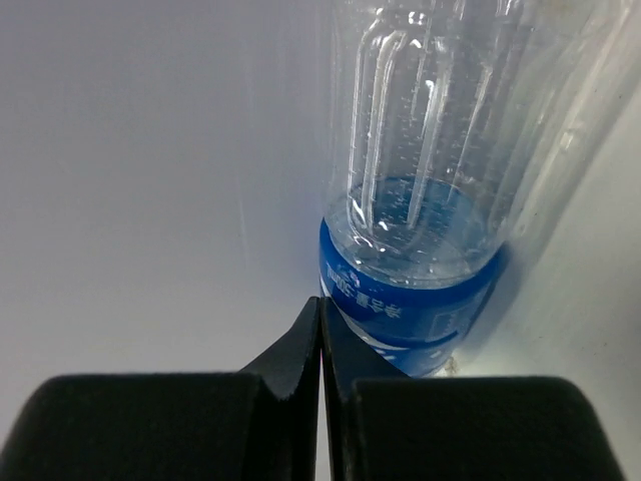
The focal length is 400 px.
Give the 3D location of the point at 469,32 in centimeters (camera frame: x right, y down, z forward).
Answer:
(3.9, -5.9, 10.8)

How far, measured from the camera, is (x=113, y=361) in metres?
0.201

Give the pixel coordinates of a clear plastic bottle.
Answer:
[421,200]

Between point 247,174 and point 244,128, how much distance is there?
18mm

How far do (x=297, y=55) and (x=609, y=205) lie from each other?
96 millimetres

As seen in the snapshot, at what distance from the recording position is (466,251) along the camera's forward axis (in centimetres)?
13.2

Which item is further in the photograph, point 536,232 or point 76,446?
point 536,232

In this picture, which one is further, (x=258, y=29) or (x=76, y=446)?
(x=258, y=29)

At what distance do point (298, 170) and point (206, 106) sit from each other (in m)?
0.039

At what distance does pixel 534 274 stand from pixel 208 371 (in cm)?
12.2

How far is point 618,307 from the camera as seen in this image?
0.335 ft

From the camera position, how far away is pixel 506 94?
0.362 ft

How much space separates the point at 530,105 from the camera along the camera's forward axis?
106mm

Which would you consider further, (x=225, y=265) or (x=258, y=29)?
(x=225, y=265)

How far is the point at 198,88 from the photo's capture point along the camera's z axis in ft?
0.393

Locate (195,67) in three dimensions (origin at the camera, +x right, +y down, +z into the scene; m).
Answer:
(-0.039, -0.053, 0.116)

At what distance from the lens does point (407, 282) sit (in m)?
0.126

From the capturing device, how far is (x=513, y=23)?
101 millimetres
